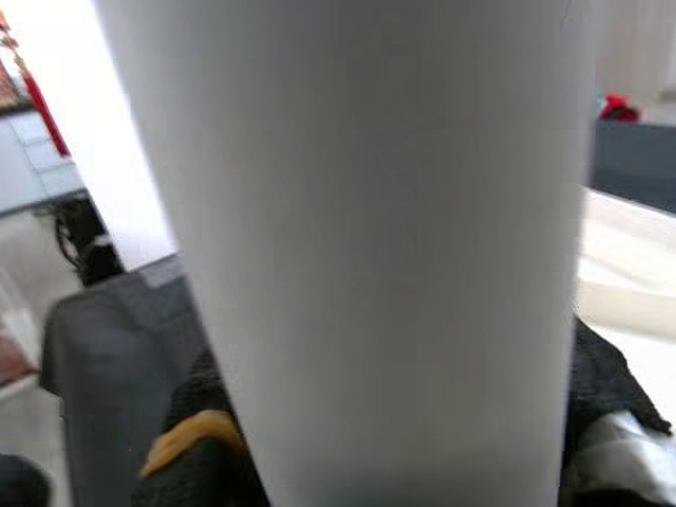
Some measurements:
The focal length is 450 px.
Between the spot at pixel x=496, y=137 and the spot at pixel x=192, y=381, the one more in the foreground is the spot at pixel x=496, y=137.
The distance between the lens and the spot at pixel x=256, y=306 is 5 cm.
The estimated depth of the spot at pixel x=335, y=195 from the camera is 4 cm.
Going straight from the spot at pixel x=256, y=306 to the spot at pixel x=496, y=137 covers 3 cm.
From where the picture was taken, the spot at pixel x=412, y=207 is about 4 cm away.
